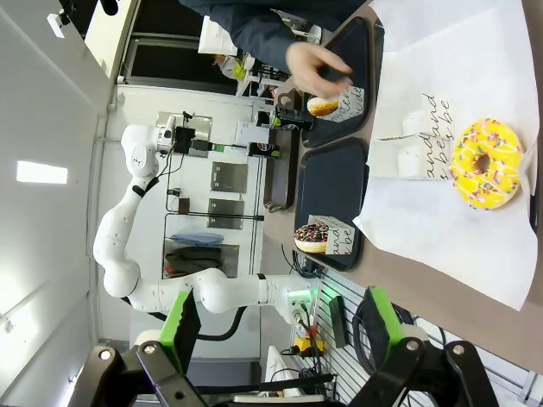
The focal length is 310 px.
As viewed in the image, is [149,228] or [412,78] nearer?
[412,78]

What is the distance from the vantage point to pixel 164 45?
3.779 meters

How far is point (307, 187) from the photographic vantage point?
821mm

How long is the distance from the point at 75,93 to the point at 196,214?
7.059 feet

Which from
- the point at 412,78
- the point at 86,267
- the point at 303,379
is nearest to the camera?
the point at 412,78

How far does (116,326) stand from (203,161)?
8.578ft

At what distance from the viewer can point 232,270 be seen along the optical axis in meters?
4.204

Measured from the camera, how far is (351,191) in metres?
0.602

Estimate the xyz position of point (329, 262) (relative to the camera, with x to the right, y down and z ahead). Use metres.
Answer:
(0.125, 0.128, 0.660)

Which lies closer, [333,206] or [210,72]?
[333,206]

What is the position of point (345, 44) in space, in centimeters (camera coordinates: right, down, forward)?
(17.0, -36.7, 64.3)

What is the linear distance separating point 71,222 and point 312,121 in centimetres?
323.4

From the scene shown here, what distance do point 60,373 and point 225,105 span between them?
387.8 cm

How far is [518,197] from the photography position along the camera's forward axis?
0.244 metres

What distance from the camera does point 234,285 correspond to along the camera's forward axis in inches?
41.96

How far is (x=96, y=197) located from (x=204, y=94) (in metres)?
1.940

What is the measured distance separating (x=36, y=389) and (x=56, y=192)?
201.3 cm

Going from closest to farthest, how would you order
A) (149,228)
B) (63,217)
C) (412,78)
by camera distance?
(412,78), (63,217), (149,228)

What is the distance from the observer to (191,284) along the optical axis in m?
1.047

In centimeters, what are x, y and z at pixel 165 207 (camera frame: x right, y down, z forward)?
(-138.0, 4.7, 390.8)

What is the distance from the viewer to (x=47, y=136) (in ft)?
7.854

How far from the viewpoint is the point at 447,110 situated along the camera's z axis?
35.1 centimetres

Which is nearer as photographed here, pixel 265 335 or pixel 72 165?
pixel 72 165
